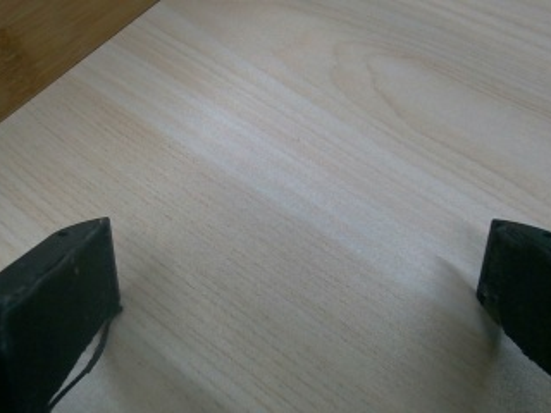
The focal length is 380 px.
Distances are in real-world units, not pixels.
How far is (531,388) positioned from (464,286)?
0.097 ft

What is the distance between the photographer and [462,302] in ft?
0.369

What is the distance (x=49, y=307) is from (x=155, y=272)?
0.054m

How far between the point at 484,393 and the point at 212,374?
74 mm

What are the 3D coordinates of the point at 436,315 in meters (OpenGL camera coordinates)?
(0.047, -0.032, -0.111)

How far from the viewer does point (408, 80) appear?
15.1 cm

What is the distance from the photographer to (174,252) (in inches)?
4.69

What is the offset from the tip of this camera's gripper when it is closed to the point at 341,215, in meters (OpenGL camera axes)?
(0.017, 0.003, -0.012)

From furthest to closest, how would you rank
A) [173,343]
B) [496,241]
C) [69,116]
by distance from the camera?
1. [69,116]
2. [173,343]
3. [496,241]

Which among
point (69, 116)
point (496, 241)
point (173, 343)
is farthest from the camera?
point (69, 116)

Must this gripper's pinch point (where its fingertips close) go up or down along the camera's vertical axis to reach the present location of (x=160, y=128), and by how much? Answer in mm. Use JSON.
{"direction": "up", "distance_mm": 36}

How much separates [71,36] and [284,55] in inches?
3.50

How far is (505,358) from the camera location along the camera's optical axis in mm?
106

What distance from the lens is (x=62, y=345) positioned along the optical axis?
2.64 inches

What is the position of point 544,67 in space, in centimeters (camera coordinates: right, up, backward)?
(10.8, 5.5, -15.2)

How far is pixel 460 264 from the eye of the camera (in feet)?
0.386

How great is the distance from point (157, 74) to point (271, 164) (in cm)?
6.5

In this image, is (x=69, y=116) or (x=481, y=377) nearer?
(x=481, y=377)

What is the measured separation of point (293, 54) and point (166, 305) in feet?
0.370

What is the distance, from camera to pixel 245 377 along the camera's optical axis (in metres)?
0.103

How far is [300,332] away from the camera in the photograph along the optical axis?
0.355 feet

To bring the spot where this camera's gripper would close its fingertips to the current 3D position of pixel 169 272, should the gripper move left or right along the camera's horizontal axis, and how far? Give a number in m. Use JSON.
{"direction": "left", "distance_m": 0.038}

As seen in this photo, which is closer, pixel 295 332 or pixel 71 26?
pixel 295 332

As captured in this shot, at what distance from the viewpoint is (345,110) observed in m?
0.144

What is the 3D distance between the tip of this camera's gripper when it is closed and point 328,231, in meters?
0.015

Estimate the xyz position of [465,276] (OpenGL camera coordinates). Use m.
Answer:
(0.058, -0.021, -0.116)
